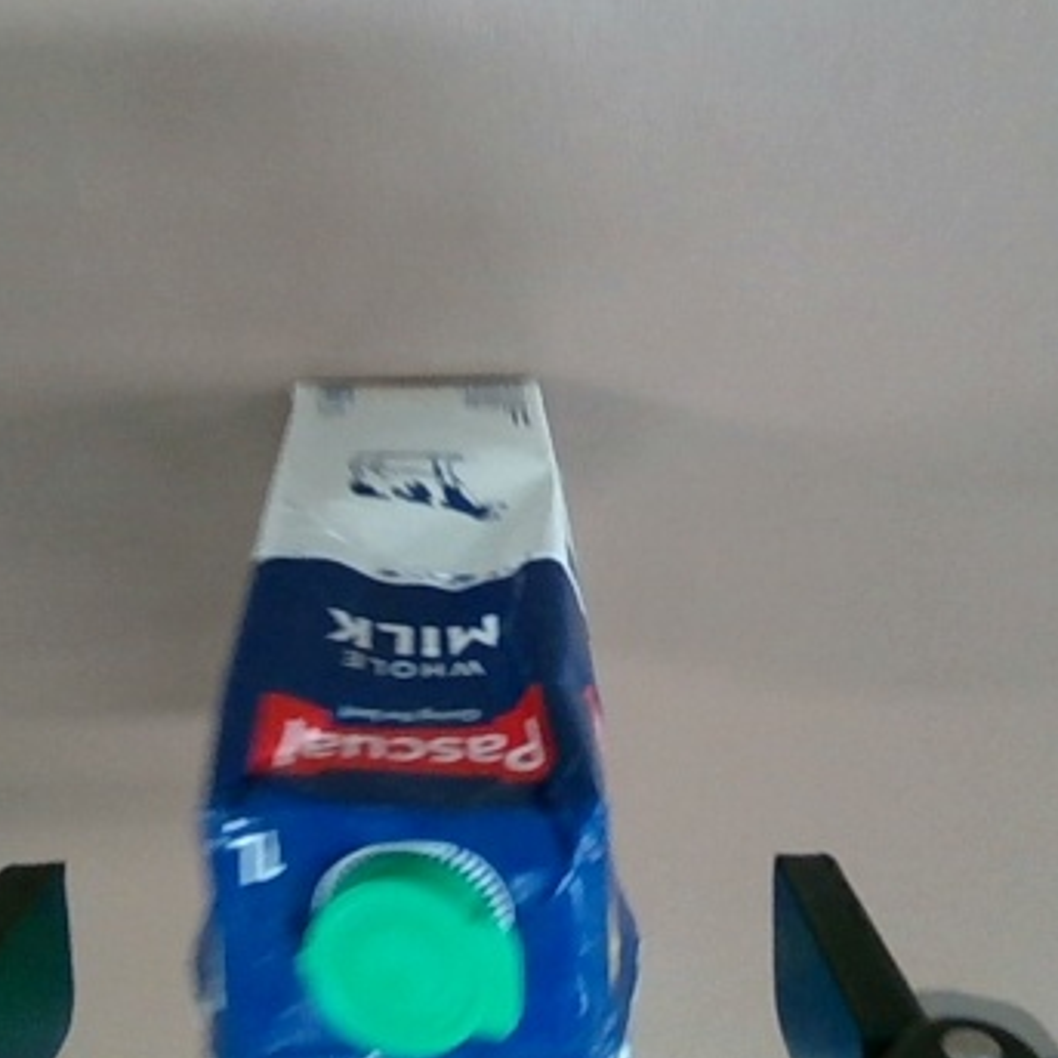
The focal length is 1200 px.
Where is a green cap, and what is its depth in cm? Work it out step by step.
Pixel: (414, 945)
Opposite edges: (300, 953), (519, 953)
Apparent size = 519 − 300 = 219 px
Real size ≈ 3.5 cm
Depth = focal length × real size / apparent size = 1200 × 3.5 / 219 = 19.2 cm
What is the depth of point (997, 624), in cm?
42.2
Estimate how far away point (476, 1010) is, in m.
0.19
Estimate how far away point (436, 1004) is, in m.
0.19
